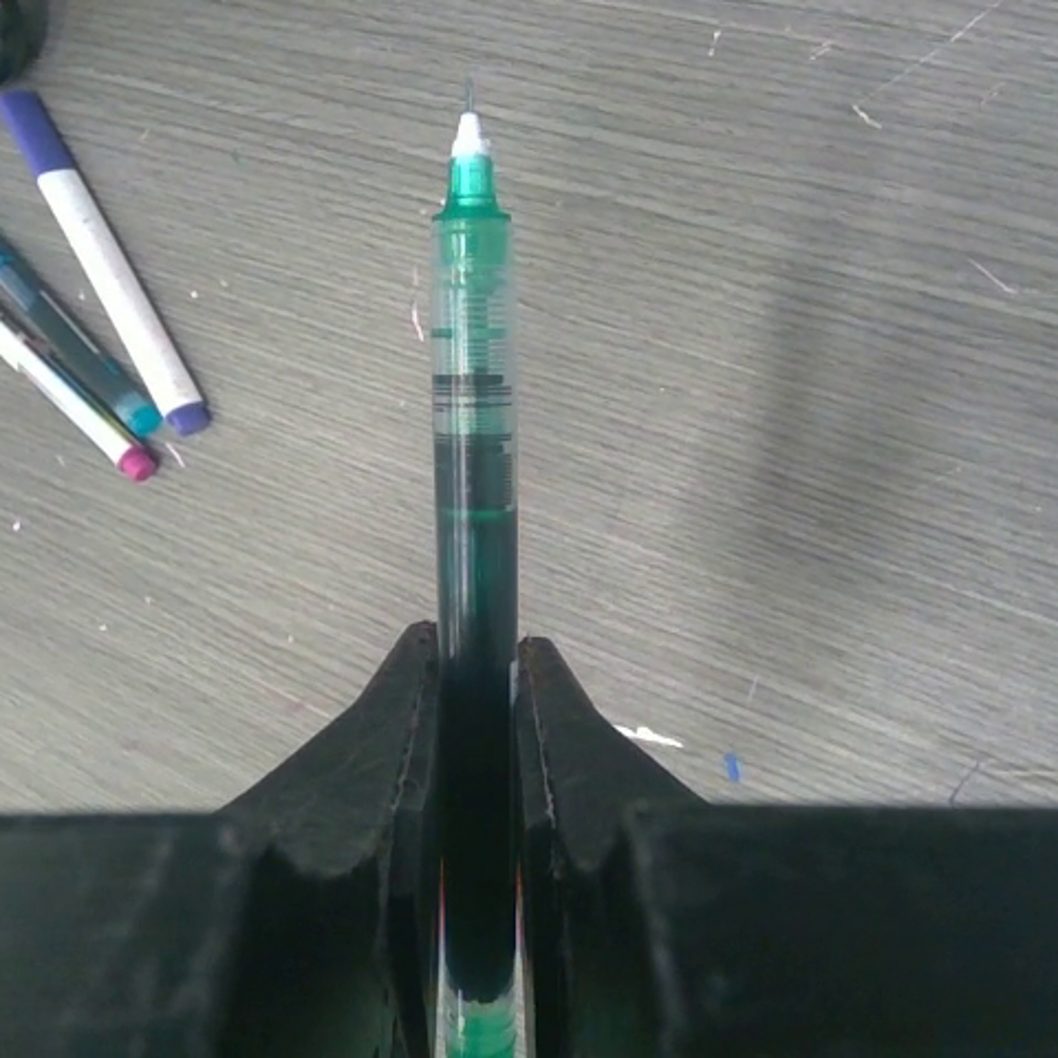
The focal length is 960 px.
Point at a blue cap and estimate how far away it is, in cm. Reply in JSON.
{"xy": [20, 109], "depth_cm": 29.7}
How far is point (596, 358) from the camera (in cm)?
25.3
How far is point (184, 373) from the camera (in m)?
0.296
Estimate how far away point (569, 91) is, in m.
0.244
